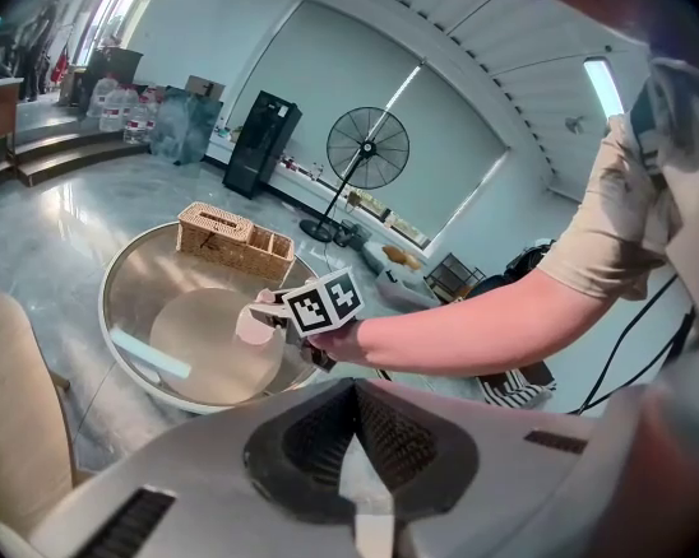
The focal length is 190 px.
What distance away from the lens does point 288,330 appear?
0.282 metres

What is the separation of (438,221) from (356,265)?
171.8cm

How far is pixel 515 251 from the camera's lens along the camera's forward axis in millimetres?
2943

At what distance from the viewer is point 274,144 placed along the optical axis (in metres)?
1.702

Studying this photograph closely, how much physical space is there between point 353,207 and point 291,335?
2684 millimetres

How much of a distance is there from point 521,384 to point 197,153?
4696 millimetres

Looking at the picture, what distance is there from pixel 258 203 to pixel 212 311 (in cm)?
186.1

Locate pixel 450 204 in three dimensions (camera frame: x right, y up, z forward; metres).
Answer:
(1.625, 1.208, 2.757)

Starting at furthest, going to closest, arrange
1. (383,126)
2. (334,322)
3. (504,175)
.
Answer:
(504,175), (383,126), (334,322)

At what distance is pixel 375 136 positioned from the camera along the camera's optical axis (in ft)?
5.544

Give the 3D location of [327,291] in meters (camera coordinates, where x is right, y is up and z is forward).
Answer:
(-0.027, -0.015, 0.233)

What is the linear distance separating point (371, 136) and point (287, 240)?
5.810 feet

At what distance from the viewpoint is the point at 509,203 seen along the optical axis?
256.1 cm

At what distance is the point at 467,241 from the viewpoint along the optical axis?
295.8 centimetres

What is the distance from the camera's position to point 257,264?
19.08 inches

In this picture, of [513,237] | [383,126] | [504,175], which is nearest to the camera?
[383,126]

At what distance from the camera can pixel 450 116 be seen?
80.34 inches

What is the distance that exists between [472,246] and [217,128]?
4.363m

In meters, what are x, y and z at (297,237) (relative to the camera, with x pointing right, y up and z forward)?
(-0.540, 0.434, 1.948)

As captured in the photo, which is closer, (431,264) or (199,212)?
(199,212)

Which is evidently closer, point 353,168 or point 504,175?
point 353,168

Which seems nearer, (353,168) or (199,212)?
(199,212)

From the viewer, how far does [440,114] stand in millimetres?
2033
